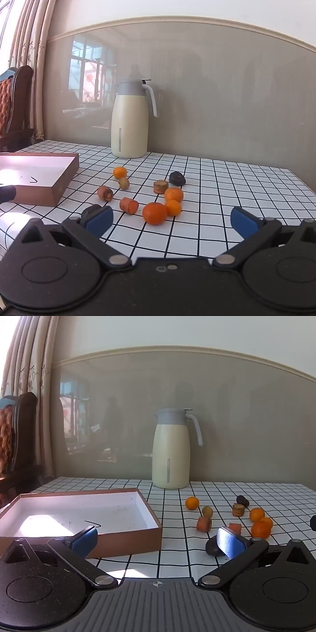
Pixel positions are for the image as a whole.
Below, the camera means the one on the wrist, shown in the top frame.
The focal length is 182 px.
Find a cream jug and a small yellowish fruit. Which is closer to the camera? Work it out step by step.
Cream jug: pixel (130, 119), depth: about 57.7 cm
Small yellowish fruit: pixel (124, 183), depth: about 40.9 cm
Depths: 40.9 < 57.7
Closer to the camera: small yellowish fruit
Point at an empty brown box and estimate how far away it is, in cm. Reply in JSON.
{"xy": [31, 175], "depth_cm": 40.6}
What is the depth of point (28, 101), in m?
0.682
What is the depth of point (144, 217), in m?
0.305
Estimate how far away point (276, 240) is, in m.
0.075
